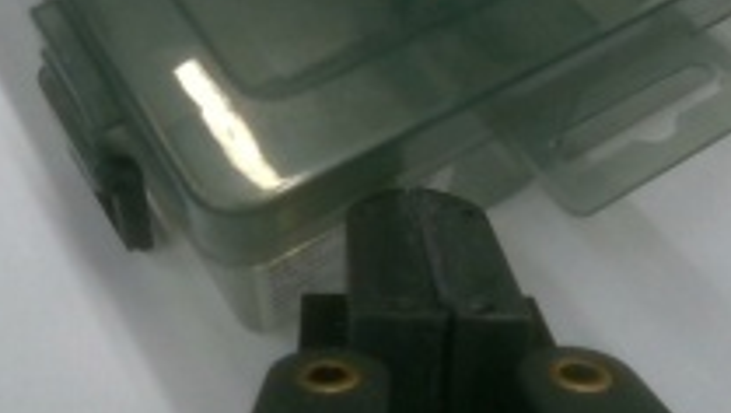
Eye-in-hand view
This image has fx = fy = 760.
The camera is separated from the spot at pixel x=204, y=75 by 10.1 centimetres.
Relative to the camera, the spot at pixel x=246, y=407 is deeper than the spot at pixel x=243, y=208 by 3.3 centimetres.
The straight-line distance between the spot at pixel x=204, y=75 and the spot at pixel x=26, y=64 is 7.7 centimetres.
From the lens, the spot at pixel x=26, y=64 is about 15.8 centimetres away.
